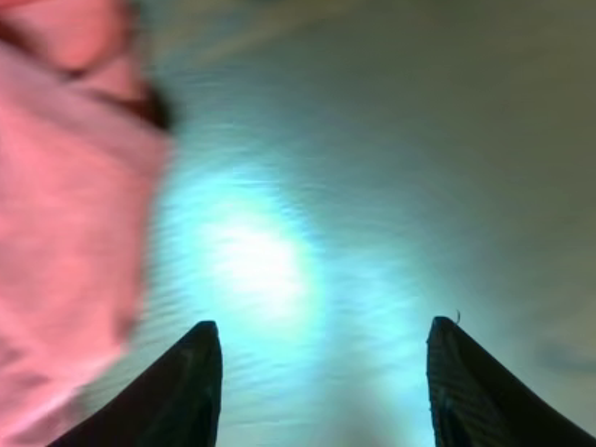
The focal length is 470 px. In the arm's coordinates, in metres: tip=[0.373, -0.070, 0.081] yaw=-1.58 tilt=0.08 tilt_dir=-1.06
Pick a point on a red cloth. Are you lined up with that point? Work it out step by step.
Red cloth: pixel (12, 162)
Going straight down, the gripper lands at: (306, 182)
Offset right in the picture ≈ -0.110 m
Offset up in the picture ≈ 0.010 m
Picture right, in the arm's axes = (cos(yaw), sin(yaw)) = (cos(-1.58), sin(-1.58)) = (-0.009, -1.000)
Picture up, in the arm's axes = (-sin(yaw), cos(yaw)) = (1.000, -0.009)
Move = offset right × picture right + offset up × picture up = -0.110 × (-0.009, -1.000) + 0.010 × (1.000, -0.009) = (0.011, 0.110) m
Target = tip + move = (0.373, -0.070) + (0.011, 0.110) = (0.384, 0.040) m
Length of the move = √(0.011² + 0.110²) = 0.111 m
Lined up (within 0.02 m)? 0.111 ≥ 0.02, so no
